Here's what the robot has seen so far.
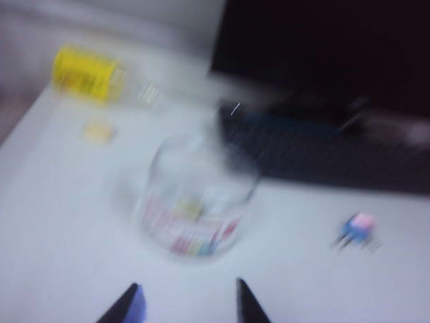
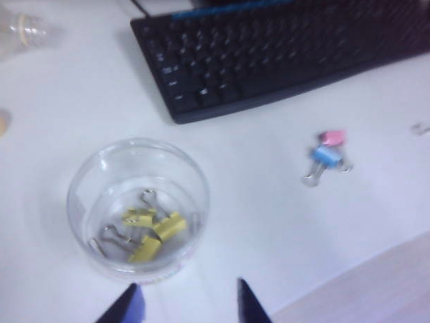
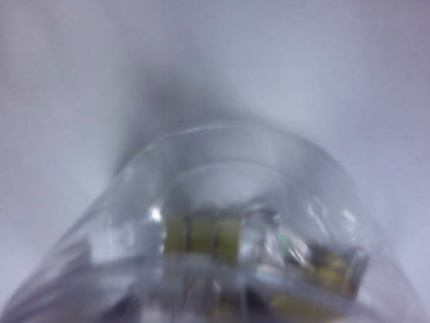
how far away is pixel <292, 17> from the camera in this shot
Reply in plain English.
It's roughly 82 millimeters from the lens.
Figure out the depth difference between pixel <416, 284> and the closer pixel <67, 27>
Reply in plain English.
Estimated 22 millimeters.
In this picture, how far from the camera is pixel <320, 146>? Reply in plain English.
Estimated at 95 millimeters.
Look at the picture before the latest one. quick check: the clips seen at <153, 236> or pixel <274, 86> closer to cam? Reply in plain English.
The clips seen at <153, 236> is closest.
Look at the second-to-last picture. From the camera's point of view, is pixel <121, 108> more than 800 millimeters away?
nope
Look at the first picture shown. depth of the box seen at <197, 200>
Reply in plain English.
247 millimeters or so.
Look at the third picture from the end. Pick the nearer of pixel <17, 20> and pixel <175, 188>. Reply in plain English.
The closer one is pixel <175, 188>.
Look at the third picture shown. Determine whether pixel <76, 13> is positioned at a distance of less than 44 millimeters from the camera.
nope
